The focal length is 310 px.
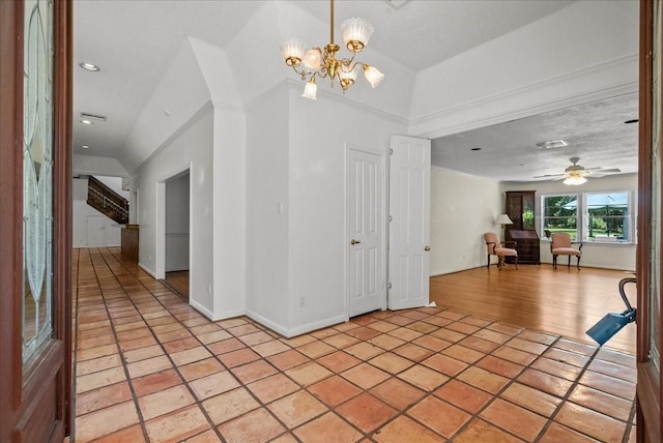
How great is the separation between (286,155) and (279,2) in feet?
4.25

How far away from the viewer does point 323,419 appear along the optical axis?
1.89m

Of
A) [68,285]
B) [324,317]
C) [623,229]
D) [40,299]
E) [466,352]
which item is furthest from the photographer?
[623,229]

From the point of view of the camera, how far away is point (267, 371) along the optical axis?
2.48m

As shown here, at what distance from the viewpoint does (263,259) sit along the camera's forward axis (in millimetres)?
3566

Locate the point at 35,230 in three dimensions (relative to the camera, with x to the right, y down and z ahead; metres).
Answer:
(-1.10, 0.03, 1.17)

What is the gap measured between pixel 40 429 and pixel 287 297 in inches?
84.7

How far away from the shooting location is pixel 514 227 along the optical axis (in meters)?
9.63

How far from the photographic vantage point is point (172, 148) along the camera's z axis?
5371 mm

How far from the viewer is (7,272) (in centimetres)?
82

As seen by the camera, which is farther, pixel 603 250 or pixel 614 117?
pixel 603 250

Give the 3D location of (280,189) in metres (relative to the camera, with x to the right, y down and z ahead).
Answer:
(-0.54, -0.33, 3.30)

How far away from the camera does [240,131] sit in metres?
3.91

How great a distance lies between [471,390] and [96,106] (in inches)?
252

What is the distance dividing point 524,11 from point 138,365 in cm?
444

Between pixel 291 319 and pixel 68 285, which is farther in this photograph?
pixel 291 319

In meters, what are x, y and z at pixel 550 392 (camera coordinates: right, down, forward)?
(1.54, 1.20, 2.20)

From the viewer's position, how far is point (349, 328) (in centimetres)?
346

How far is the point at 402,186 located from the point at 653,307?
320 centimetres

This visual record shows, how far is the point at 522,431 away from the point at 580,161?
22.5 ft

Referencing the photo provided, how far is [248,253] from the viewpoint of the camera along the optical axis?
152 inches

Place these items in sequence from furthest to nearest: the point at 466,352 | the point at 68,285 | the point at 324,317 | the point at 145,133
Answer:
the point at 145,133 > the point at 324,317 > the point at 466,352 > the point at 68,285
